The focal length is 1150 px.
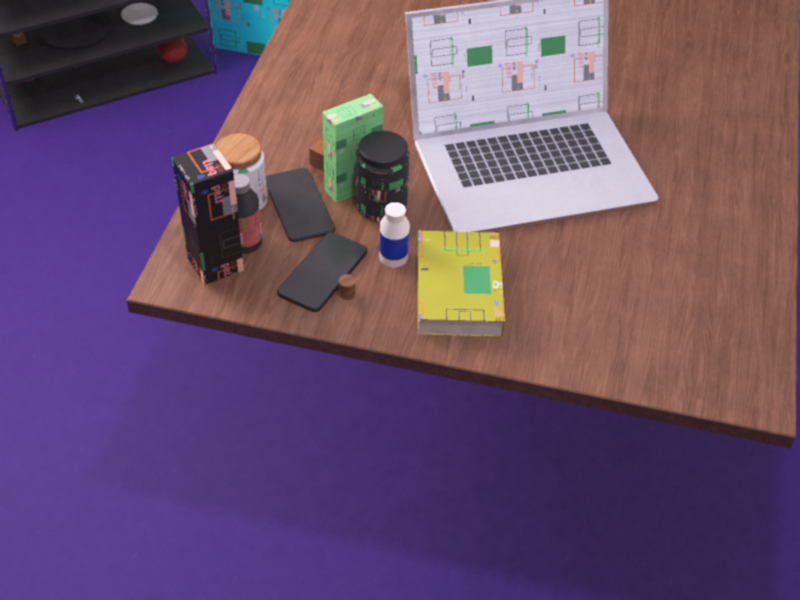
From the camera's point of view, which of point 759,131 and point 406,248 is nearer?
point 406,248

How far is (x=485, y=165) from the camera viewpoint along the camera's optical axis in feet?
6.337

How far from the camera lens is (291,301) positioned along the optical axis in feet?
5.654

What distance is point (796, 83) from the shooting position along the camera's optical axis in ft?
6.996

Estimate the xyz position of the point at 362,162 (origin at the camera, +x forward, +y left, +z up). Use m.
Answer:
(1.776, 0.058, 0.213)

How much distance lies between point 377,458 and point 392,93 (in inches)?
29.87

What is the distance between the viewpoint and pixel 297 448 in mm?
2378

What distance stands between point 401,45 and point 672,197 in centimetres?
61.0

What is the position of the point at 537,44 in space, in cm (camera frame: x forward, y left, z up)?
(195.5, -23.4, 43.5)

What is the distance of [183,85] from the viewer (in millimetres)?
3187

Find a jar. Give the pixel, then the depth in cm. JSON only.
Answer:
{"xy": [381, 173], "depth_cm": 176.6}

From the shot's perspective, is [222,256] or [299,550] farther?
[299,550]

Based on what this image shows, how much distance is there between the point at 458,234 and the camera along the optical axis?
1786 millimetres

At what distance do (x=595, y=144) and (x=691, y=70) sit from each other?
0.317 m

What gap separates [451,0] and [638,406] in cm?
102.8

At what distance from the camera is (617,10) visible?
2.278 meters

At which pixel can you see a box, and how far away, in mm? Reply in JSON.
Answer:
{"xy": [346, 142], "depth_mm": 1796}

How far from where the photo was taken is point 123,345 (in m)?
2.551

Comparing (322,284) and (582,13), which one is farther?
(582,13)
